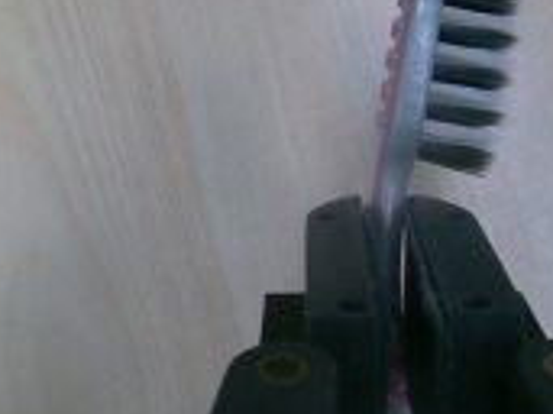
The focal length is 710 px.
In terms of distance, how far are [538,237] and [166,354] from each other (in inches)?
2.90

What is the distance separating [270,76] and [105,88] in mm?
34

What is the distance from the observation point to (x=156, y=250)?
0.455 feet

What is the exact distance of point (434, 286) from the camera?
81 millimetres

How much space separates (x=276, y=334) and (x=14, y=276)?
0.246 feet

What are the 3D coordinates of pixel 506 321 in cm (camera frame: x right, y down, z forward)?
(2.5, 1.2, 7.4)

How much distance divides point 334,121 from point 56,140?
0.185 feet

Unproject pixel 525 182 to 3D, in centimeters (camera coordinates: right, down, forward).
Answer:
(4.8, -0.5, 13.1)

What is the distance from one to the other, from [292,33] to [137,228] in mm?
50

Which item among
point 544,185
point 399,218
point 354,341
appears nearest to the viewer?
point 354,341

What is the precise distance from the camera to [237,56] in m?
0.143

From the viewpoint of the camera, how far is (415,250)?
91 millimetres

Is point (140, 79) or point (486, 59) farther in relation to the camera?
point (140, 79)

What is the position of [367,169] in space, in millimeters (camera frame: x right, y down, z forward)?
(18, -7, 136)

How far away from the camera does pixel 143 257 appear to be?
0.455 feet

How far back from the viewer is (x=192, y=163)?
0.141 metres

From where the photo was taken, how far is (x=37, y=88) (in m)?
0.148

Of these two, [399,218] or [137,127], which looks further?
[137,127]

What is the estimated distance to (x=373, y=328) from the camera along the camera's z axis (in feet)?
0.249

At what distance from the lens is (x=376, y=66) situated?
13.9 centimetres

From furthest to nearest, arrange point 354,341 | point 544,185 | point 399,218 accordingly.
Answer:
point 544,185 → point 399,218 → point 354,341
